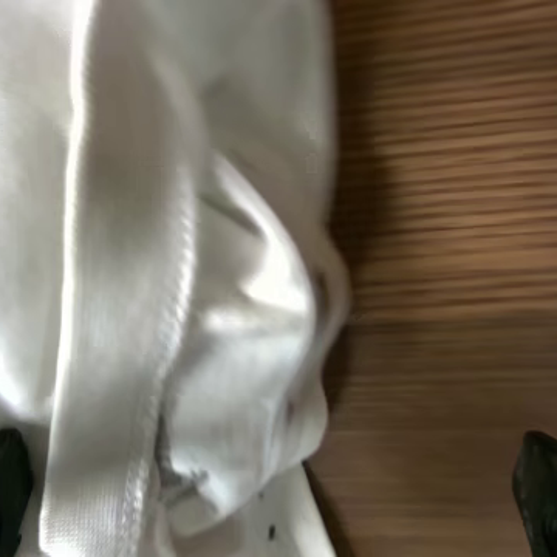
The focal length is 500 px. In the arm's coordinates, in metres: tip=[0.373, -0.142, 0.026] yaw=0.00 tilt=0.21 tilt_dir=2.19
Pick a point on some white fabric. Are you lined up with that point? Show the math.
White fabric: pixel (70, 252)
Where the gripper would land: (273, 444)
Gap right in the picture: about -0.031 m
Gap up in the picture: about 0.040 m
Picture right, in the arm's axes = (cos(yaw), sin(yaw)) = (cos(0.00), sin(0.00)) = (1.000, 0.000)
Picture up, in the arm's axes = (-sin(yaw), cos(yaw)) = (0.000, 1.000)
Move = gap right * picture right + gap up * picture up = -0.031 * (1.000, 0.000) + 0.040 * (0.000, 1.000) = (-0.031, 0.040) m
Goal = tip + move = (0.373, -0.142) + (-0.031, 0.040) = (0.342, -0.102) m
Length of the move = sqrt((-0.031)^2 + 0.040^2) = 0.051 m
Lined up (within 0.02 m)? 0.051 >= 0.02, so no
